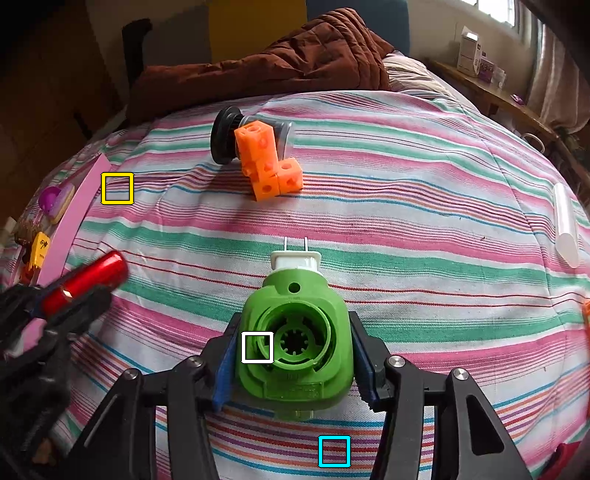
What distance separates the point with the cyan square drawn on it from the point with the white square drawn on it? Approximately 2.8 in.
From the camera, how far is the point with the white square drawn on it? Approximately 3.2 in.
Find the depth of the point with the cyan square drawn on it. Approximately 3.2 in.
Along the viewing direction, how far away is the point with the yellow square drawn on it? Approximately 8.2 in.
